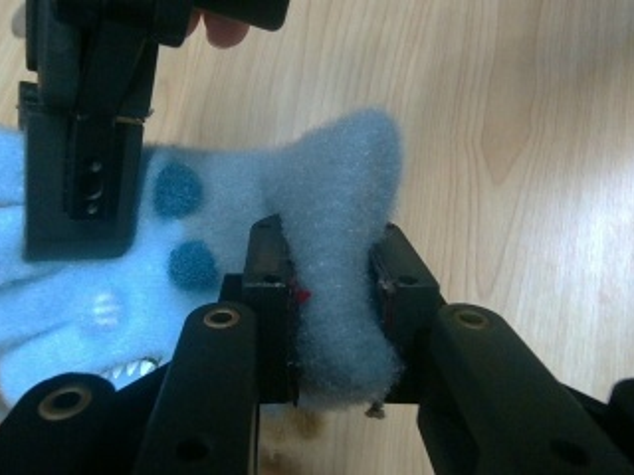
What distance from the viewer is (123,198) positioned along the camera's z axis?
10.6cm

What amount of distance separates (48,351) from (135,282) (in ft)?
0.096

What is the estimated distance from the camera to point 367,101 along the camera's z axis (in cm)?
25.6

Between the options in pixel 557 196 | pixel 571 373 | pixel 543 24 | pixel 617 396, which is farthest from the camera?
pixel 543 24

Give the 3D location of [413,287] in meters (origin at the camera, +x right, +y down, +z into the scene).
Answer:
(0.016, 0.008, 0.072)

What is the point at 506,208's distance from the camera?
0.723 ft

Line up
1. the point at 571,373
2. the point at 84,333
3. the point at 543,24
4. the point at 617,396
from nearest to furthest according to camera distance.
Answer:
1. the point at 617,396
2. the point at 84,333
3. the point at 571,373
4. the point at 543,24

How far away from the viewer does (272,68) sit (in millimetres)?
280

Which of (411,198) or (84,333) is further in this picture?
(411,198)

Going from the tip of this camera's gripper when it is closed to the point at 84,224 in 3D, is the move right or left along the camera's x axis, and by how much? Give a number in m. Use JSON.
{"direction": "left", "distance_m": 0.058}

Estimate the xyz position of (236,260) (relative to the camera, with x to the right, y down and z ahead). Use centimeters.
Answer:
(-2.0, 0.6, 10.5)

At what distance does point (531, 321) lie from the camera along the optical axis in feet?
0.666

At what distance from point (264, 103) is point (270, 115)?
10 mm

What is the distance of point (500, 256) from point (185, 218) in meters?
0.163

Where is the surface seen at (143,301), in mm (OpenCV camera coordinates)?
(-49, 18, 117)

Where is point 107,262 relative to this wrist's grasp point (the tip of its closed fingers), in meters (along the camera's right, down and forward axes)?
(-0.059, -0.001, 0.002)

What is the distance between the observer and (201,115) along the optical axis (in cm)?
28.3

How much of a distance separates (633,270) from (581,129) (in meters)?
0.072

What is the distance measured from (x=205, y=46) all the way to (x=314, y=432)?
0.261 metres

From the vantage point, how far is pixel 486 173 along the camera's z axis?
0.747 feet

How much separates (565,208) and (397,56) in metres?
0.127

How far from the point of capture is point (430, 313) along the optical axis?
7.4 cm

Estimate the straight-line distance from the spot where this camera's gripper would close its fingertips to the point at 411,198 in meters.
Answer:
0.132

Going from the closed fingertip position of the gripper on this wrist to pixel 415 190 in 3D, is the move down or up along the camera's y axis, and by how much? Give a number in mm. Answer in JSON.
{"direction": "up", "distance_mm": 32}

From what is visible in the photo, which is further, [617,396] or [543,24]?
[543,24]

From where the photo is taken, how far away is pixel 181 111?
28.8 cm

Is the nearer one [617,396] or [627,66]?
[617,396]
